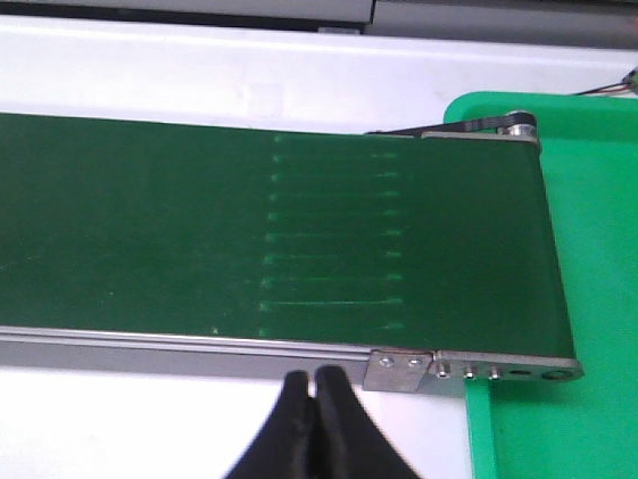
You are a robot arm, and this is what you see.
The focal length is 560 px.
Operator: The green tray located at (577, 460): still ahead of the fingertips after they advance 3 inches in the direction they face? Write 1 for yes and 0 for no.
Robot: 1
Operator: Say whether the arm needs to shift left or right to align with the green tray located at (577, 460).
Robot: right
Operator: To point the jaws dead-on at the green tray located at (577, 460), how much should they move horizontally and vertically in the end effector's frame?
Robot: right by 6.1 inches / down by 6.3 inches
